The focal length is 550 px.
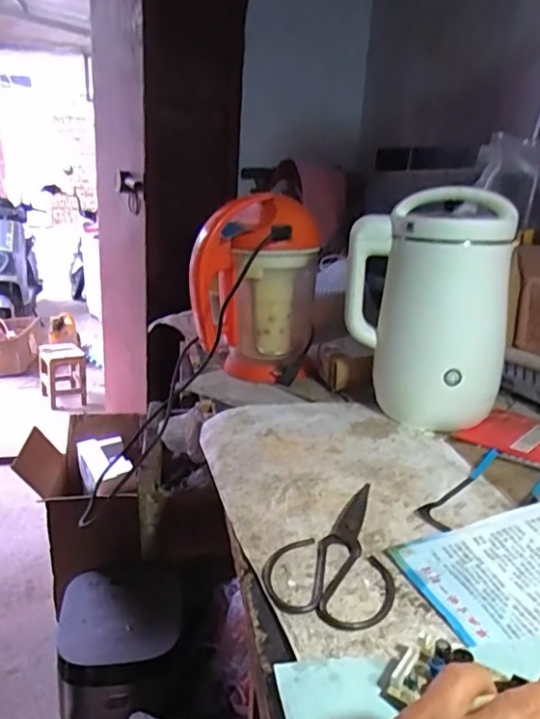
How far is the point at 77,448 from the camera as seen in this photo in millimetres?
1495

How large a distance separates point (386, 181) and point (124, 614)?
1.101m

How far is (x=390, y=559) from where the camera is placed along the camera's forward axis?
480 millimetres

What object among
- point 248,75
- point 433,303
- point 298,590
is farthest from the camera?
point 248,75

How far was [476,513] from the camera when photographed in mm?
552

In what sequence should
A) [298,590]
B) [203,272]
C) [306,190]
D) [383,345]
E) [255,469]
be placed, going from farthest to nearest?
[306,190] → [203,272] → [383,345] → [255,469] → [298,590]

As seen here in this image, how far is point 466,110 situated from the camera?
4.393 feet

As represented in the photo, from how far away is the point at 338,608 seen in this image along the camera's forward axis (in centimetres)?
42.3

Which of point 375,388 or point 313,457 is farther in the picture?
point 375,388

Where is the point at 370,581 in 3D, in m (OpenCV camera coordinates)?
(0.083, 0.182, 0.455)

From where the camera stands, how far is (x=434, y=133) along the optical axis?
4.681 feet

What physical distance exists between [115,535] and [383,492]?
2.809ft

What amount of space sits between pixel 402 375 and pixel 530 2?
2.737ft

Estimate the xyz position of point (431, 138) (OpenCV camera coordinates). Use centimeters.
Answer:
(41.4, -56.7, 142.1)

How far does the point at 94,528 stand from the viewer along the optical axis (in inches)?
48.92

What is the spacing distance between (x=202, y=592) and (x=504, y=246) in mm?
1033

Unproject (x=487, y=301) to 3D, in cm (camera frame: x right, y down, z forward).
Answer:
(26.6, -7.1, 67.7)

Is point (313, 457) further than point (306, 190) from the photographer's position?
No

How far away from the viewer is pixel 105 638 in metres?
1.106

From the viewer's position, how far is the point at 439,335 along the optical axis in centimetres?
69.0

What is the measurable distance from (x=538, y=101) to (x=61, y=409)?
2241 mm

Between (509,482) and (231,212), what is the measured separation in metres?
0.548

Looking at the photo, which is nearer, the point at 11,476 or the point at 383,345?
the point at 383,345
